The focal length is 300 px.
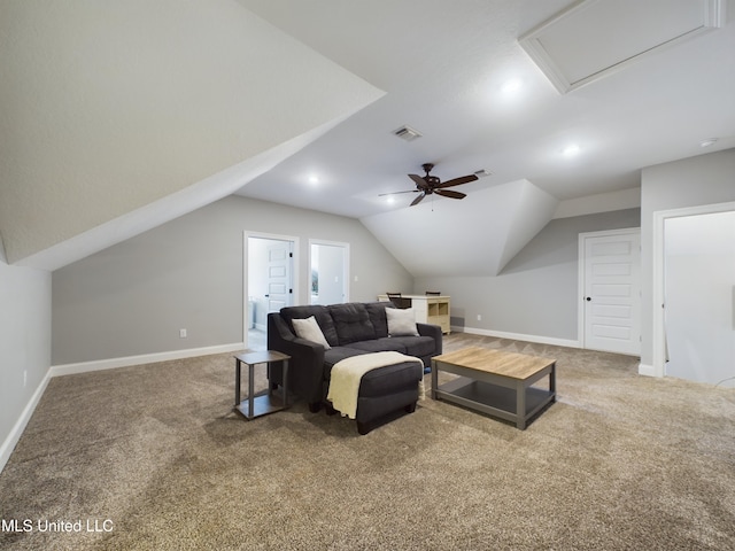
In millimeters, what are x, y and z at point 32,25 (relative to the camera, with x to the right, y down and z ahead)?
(-1270, -947, 1131)

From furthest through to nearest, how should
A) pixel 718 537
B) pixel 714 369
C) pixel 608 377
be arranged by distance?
pixel 714 369 → pixel 608 377 → pixel 718 537

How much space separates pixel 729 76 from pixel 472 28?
2.04 m

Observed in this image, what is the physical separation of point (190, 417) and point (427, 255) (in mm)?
5349

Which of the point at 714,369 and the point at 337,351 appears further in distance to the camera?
the point at 714,369

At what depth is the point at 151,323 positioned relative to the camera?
417 centimetres

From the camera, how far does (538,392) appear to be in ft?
9.74

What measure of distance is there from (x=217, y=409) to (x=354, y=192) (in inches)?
138

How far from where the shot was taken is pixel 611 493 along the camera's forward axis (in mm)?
1637

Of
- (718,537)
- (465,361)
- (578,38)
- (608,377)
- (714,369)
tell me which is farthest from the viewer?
(714,369)

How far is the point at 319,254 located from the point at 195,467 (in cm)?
597

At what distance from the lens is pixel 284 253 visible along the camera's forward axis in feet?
19.0

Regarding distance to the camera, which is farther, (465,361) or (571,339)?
(571,339)

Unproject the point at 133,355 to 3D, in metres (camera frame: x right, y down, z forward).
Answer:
(-3.15, 1.08, 4.02)

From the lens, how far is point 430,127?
2852 millimetres

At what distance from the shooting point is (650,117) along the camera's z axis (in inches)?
106

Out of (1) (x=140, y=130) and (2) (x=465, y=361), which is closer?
(1) (x=140, y=130)

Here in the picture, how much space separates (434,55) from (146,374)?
14.4 ft

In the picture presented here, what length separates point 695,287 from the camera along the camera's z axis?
4.46 metres

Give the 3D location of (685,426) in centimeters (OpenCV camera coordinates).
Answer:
(256, 122, 240)

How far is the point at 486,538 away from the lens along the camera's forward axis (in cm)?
134

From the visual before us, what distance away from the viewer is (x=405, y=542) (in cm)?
131

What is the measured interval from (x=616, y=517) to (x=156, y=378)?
421 centimetres
